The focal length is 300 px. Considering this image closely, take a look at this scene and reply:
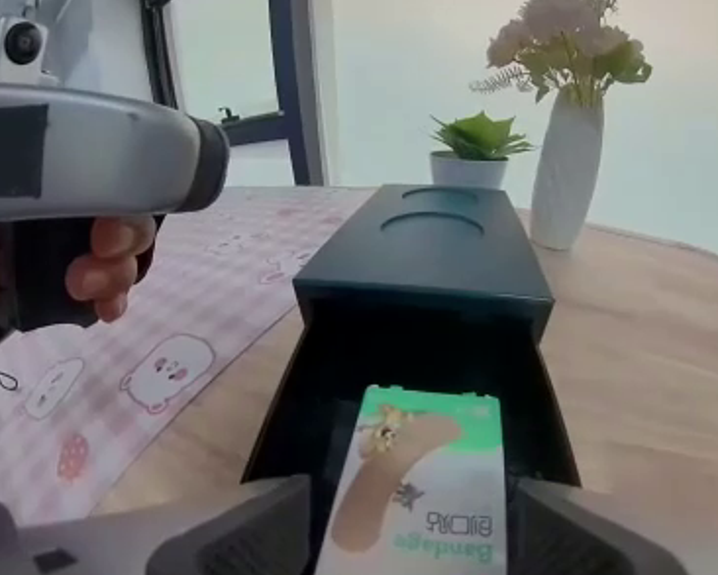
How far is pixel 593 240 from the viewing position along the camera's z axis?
370 millimetres

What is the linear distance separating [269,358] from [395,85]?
0.999 metres

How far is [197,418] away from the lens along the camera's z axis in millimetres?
183

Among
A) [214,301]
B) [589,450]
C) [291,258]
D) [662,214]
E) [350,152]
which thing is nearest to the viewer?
[589,450]

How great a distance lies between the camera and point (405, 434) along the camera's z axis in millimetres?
128

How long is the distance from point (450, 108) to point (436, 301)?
926mm

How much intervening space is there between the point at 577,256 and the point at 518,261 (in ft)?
0.780

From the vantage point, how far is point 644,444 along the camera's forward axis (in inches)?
4.50

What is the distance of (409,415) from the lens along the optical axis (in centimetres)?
13.7

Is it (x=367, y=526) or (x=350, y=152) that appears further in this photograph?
(x=350, y=152)

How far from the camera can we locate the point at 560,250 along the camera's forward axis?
1.114 feet

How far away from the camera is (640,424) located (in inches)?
4.96

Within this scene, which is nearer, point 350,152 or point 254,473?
point 254,473

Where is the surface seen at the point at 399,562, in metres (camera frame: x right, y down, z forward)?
(0.011, 0.099, 0.080)

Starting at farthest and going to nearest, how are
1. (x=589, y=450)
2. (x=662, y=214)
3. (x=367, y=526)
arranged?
(x=662, y=214) → (x=589, y=450) → (x=367, y=526)

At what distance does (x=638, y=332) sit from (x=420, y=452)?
24.2 centimetres

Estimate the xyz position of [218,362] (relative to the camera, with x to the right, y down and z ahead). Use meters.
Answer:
(-0.116, 0.057, 0.230)

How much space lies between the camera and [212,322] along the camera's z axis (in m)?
0.278

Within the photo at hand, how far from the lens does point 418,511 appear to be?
96 millimetres

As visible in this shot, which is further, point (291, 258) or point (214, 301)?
point (291, 258)

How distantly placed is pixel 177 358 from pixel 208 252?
0.779 ft

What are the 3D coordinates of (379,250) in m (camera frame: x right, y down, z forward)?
(0.014, -0.026, 0.204)

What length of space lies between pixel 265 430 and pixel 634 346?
28.2 centimetres
